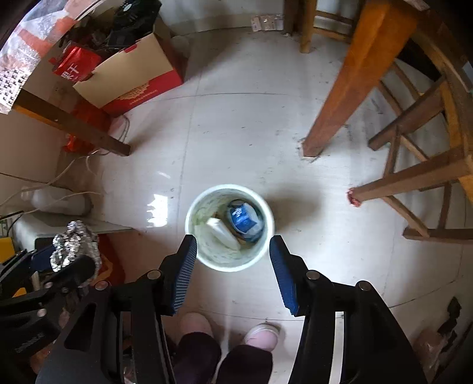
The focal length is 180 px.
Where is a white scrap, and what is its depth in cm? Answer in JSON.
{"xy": [223, 233], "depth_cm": 42.3}
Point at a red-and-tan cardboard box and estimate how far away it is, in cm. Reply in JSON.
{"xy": [133, 80], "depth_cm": 49.4}
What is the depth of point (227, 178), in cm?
55.2
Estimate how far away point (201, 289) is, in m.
0.53
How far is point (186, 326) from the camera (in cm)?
45.7
